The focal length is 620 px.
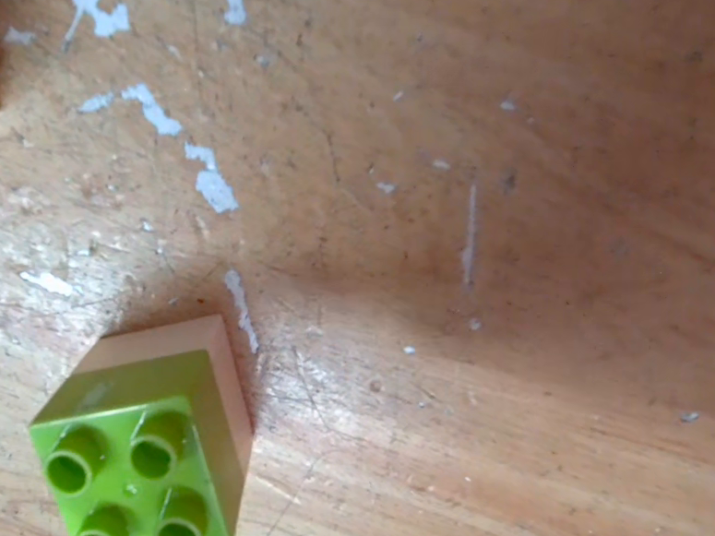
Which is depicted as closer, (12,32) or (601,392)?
(12,32)

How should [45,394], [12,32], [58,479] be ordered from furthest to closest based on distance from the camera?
[45,394]
[12,32]
[58,479]

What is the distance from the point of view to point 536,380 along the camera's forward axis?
0.147 m

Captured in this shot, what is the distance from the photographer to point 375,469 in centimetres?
15.2

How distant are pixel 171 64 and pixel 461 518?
12.0cm

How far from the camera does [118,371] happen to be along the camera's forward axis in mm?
118

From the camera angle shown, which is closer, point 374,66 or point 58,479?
point 58,479

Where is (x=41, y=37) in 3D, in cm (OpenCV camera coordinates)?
(-6.5, -4.4, 12.3)

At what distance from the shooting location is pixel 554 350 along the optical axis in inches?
5.73

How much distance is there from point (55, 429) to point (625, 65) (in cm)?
12.3

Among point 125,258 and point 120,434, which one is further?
point 125,258

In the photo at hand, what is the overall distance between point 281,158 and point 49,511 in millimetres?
108

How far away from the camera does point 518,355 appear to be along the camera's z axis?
5.73 inches

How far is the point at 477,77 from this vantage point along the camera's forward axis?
13.0 centimetres

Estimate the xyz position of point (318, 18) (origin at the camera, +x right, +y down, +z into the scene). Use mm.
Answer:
(-9, -44, 125)

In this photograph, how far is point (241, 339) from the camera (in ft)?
0.464

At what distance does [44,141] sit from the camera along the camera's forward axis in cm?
12.8

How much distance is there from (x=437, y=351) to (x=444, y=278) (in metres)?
0.016

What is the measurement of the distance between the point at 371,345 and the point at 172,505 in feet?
0.186

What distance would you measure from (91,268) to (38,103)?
3.4 centimetres

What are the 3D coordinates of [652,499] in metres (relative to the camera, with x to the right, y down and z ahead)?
(0.068, 0.052, 0.157)

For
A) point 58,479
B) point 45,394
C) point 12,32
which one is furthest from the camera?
point 45,394

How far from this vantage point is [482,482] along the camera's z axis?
0.505ft
